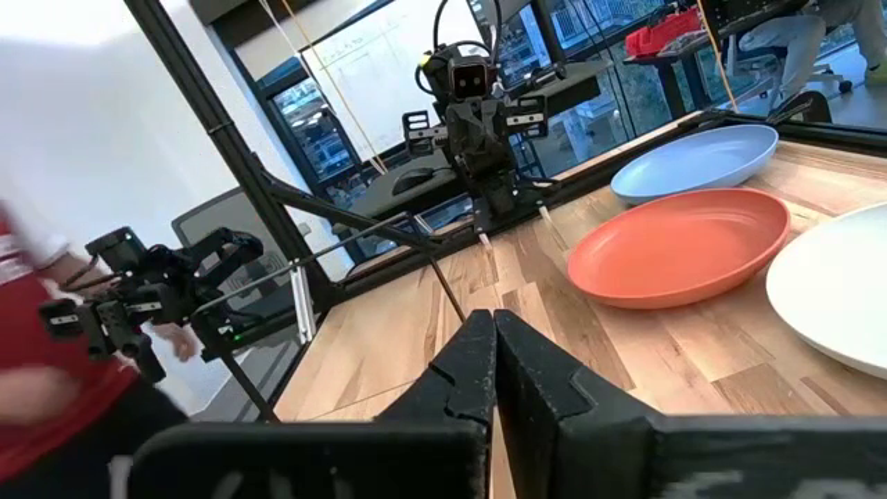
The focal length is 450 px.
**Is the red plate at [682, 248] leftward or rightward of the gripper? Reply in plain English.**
Relative to the end effector, the red plate at [682, 248] falls on the right.

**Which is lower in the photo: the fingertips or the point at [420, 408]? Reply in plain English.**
In the photo, the point at [420, 408] appears lower than the fingertips.

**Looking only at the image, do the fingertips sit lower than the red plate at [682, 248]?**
Yes.

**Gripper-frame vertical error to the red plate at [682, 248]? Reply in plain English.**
The TCP, moving up or down in the end effector's frame to center on the red plate at [682, 248], needs to go 0.100 meters down.

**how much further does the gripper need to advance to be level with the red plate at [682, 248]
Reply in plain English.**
The forward distance from the fingertips along the gripper's pointing direction to the red plate at [682, 248] is 0.327 meters.

